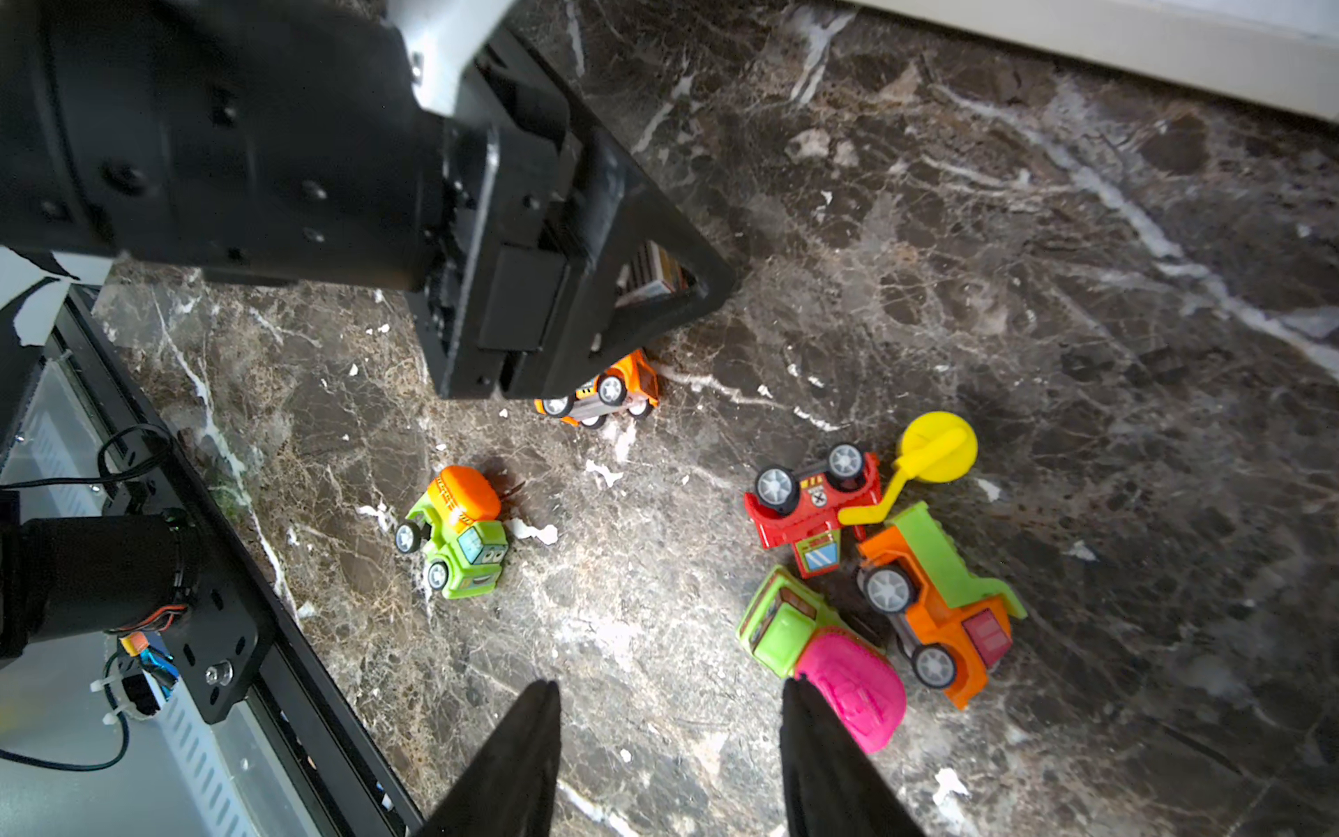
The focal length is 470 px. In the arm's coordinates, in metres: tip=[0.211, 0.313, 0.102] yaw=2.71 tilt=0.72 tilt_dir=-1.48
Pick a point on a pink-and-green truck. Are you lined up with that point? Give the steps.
Pink-and-green truck: pixel (819, 651)
Where the gripper would land if it went straight down: (749, 618)
Offset right in the image ≈ 0.024 m
Offset up in the image ≈ -0.004 m
Image right, in the arm's axes = (cos(yaw), sin(yaw)) = (cos(2.71), sin(2.71)) = (-0.908, 0.418)
Image up, in the arm's axes = (-sin(yaw), cos(yaw)) = (-0.418, -0.908)
Move = offset right × image right + offset up × image up = 0.024 × (-0.908, 0.418) + (-0.004) × (-0.418, -0.908) = (-0.020, 0.014) m
Goal = tip + move = (0.211, 0.313) + (-0.020, 0.014) = (0.191, 0.327) m
Distance to move = √((-0.020)² + 0.014²) = 0.024 m
Lined up (within 0.02 m)? 0.024 ≥ 0.02, so no
